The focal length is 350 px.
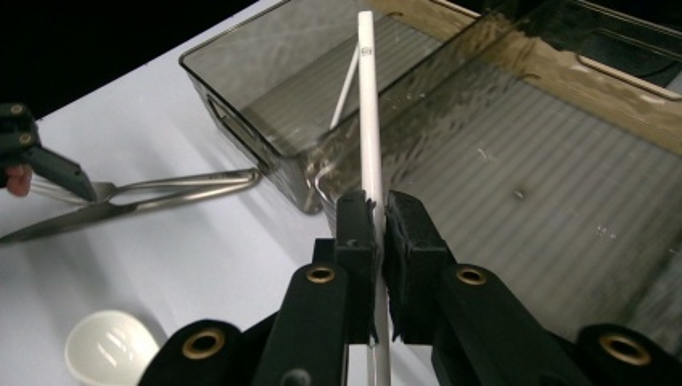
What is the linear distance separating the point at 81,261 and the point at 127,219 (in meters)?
0.046

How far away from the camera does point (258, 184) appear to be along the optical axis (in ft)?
0.996

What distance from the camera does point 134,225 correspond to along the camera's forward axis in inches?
11.62

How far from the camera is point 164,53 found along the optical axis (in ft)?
1.416

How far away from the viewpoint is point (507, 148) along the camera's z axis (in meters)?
0.291

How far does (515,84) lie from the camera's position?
0.330m

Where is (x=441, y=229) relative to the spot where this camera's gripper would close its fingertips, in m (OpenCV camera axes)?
(0.066, 0.020, 0.147)

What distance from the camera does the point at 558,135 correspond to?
292 millimetres

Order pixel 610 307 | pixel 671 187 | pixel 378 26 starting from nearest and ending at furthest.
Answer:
pixel 610 307, pixel 671 187, pixel 378 26

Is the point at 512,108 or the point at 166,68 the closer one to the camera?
the point at 512,108

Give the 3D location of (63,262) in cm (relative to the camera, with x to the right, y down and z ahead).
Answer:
(-22.6, 5.7, 28.4)

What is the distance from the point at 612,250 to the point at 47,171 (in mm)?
364

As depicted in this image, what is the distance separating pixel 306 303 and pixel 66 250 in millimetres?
320

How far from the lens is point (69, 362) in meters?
0.219

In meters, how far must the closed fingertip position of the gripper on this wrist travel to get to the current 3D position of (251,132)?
0.150

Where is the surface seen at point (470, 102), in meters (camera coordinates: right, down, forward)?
(0.111, -0.077, 0.298)

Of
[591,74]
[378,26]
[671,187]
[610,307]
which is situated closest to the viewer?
[610,307]

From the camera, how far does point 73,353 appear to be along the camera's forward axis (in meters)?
0.222

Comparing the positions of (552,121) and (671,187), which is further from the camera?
(552,121)

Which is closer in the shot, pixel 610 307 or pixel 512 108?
pixel 610 307

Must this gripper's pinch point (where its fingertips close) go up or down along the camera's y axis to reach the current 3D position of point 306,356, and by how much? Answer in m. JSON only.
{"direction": "down", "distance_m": 0.016}

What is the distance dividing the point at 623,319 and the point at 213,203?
0.302 m

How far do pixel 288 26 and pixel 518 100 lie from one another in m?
0.227

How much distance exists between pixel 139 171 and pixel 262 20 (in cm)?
18.2

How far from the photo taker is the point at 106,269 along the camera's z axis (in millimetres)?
275

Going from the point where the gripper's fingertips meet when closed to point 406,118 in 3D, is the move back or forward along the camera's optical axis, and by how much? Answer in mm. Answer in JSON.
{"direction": "forward", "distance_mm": 128}

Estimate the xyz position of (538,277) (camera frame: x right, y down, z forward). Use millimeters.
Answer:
(132, 56, 232)
